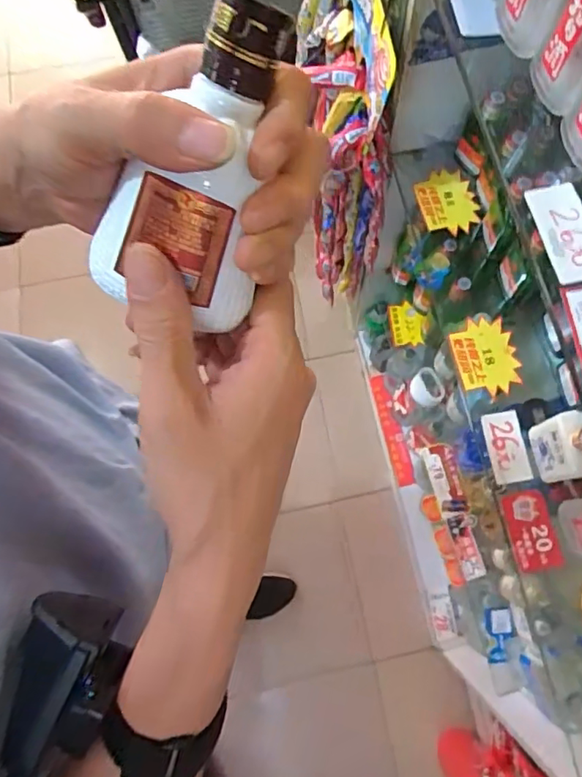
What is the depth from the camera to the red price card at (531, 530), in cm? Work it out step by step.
Opposite edges: (518, 490), (542, 571)
Actual size parallel to the image plane ≈ 10.2 cm
Apparent size = √((542 - 518)² + (571 - 490)²) = 84 px
Focal length ≈ 550 px
Distance = focal length · actual size / apparent size = 550 · 10.2 / 84 = 66.8 cm
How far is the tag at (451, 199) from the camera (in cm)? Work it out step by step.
Opposite edges: (416, 204), (478, 204)
Actual size parallel to the image plane ≈ 8.9 cm
Apparent size = 478 - 416 = 62 px
Distance = focal length · actual size / apparent size = 550 · 8.9 / 62 = 79.0 cm
